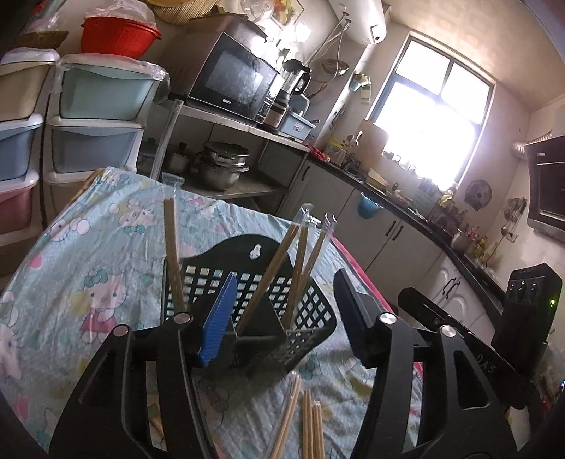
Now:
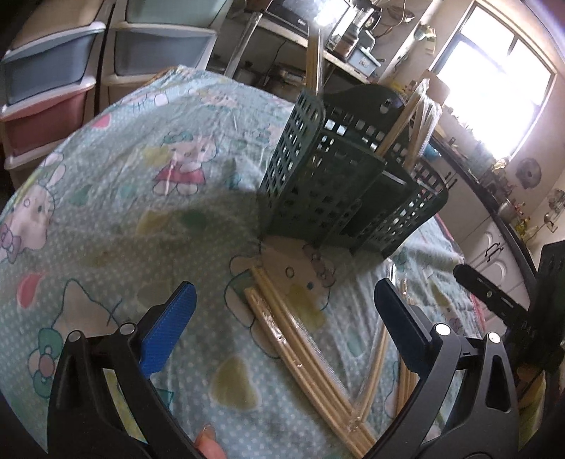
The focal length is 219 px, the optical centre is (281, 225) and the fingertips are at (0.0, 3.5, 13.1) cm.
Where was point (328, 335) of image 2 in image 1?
[222, 448]
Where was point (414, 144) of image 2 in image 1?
[298, 276]
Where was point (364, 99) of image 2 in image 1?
[233, 249]
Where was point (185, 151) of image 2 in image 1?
[101, 296]
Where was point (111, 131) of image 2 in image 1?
[44, 271]
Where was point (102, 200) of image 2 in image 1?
[49, 346]
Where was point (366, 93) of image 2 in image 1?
[236, 243]
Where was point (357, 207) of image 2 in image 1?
[231, 357]
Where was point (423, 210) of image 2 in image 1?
[309, 340]
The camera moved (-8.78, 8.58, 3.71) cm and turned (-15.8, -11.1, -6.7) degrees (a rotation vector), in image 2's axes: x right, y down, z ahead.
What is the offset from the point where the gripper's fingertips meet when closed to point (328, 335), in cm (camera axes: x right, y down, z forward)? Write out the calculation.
Same point in image 1: (222, 448)
Lens distortion: too large to triangulate
Depth: about 15.1 cm
Right of the camera: about 3.6 cm
Down from the camera: about 8.6 cm
Offset = (right, down, depth) - fingertips = (3.6, 8.6, 15.1) - (0.0, 3.5, 13.1) = (3.6, 5.1, 2.0) cm
Would the fingertips close on that exact spot? no
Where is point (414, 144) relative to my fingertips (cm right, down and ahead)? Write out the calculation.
Same point in image 1: (298, 276)
Lens distortion: too large to triangulate
Depth: about 20.3 cm
Right of the camera: about 15.1 cm
Down from the camera: about -9.2 cm
Offset = (right, down, depth) - fingertips = (15.1, -9.2, 20.3) - (0.0, 3.5, 13.1) = (15.1, -12.7, 7.2) cm
Would the fingertips close on that exact spot? no
